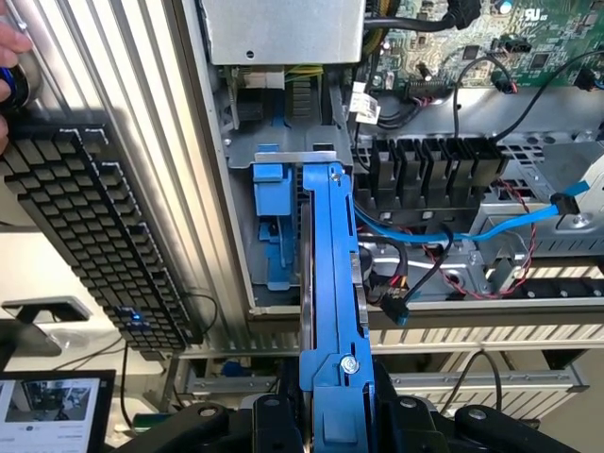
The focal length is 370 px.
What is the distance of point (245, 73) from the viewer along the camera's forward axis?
211 mm

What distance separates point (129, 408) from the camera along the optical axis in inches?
52.95

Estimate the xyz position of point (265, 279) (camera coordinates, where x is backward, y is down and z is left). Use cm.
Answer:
(-28.8, 3.8, 2.8)

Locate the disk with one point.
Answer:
(330, 284)

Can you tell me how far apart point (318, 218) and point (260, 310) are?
0.138 meters

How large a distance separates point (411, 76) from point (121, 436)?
1820 mm

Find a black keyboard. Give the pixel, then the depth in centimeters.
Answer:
(86, 237), 42.9 centimeters

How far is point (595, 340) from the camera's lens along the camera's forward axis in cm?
72.4

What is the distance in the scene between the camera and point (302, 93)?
264 millimetres

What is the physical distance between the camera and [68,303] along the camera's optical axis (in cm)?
79.4

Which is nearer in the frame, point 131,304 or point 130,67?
point 130,67

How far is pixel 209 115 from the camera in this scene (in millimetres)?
167

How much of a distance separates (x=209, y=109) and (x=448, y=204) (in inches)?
8.65

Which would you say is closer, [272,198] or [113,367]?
[272,198]

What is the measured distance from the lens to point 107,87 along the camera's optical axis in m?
0.336

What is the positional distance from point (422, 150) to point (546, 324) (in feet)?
0.598

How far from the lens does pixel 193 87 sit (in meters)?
0.159

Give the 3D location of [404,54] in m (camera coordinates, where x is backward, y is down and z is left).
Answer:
(-0.296, -0.142, -0.083)

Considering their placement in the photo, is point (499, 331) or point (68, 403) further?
point (68, 403)
